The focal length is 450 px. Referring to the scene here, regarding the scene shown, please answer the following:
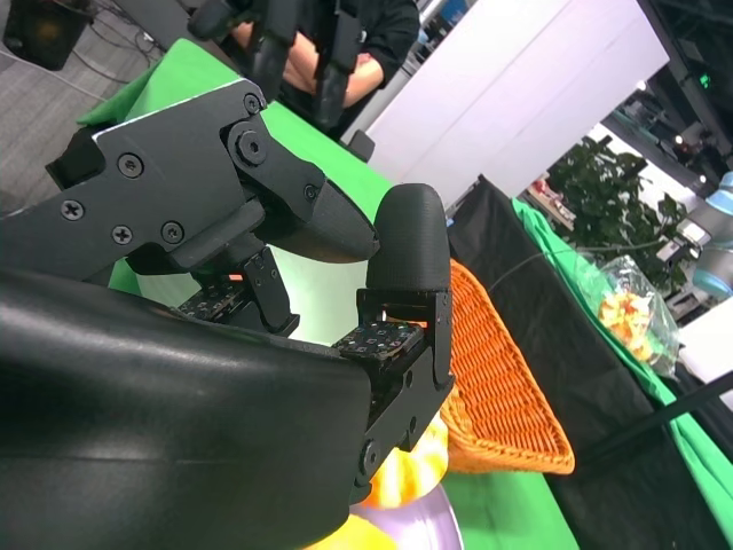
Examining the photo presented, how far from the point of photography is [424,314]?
0.167 meters

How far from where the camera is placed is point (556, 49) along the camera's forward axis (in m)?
2.264

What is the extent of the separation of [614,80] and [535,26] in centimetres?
59.9

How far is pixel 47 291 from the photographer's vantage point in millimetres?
66

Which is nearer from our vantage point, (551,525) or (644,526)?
(551,525)

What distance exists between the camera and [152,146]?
93 millimetres

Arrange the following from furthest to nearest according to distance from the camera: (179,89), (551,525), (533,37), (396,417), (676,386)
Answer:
(533,37), (676,386), (179,89), (551,525), (396,417)

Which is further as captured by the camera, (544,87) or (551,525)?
(544,87)

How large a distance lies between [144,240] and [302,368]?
4.3 centimetres

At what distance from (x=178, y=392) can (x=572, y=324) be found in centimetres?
99.8

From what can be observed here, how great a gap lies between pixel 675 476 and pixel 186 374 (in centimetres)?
88.4

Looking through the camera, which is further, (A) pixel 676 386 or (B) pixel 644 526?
(A) pixel 676 386

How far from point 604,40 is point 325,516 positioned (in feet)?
9.151

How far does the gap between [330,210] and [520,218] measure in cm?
115.8

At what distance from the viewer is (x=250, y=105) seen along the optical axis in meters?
0.112

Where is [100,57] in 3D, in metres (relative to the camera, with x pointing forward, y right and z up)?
(2.004, -1.243, 0.983)

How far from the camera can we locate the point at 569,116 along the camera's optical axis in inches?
98.75

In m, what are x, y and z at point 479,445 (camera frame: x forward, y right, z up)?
(0.335, 0.080, -0.129)

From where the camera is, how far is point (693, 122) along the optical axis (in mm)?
5147

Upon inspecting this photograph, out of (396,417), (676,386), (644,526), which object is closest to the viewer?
(396,417)

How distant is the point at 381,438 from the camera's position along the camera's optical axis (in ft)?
0.433

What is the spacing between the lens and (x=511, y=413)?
0.481m

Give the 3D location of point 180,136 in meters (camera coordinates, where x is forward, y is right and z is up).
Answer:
(0.097, -0.042, 0.030)
